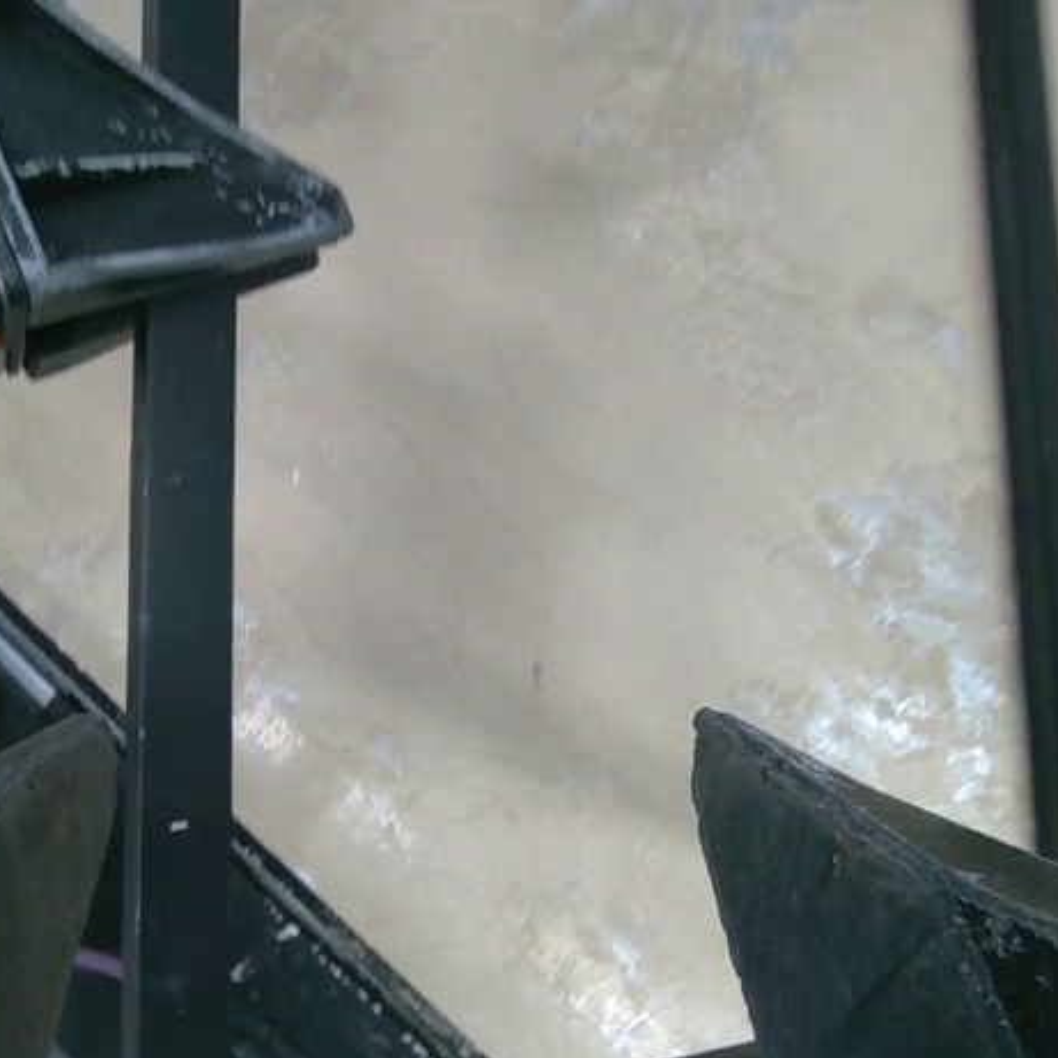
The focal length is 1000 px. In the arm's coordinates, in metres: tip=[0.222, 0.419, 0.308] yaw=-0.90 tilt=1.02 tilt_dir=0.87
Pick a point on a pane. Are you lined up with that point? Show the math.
Pane: pixel (618, 471)
Where the gripper would land, going straight down: (619, 741)
Offset right in the picture ≈ 0.005 m
Offset up in the picture ≈ 0.114 m
Picture right, in the arm's axes = (cos(yaw), sin(yaw)) = (cos(-0.90), sin(-0.90)) = (0.622, -0.783)
Picture up, in the arm's axes = (-sin(yaw), cos(yaw)) = (0.783, 0.622)
Move = offset right × picture right + offset up × picture up = 0.005 × (0.622, -0.783) + 0.114 × (0.783, 0.622) = (0.092, 0.067) m
New position = tip + move = (0.222, 0.419) + (0.092, 0.067) = (0.314, 0.486) m
Length of the move = √(0.092² + 0.067²) = 0.114 m
Lined up (within 0.02 m)? 0.114 ≥ 0.02, so no
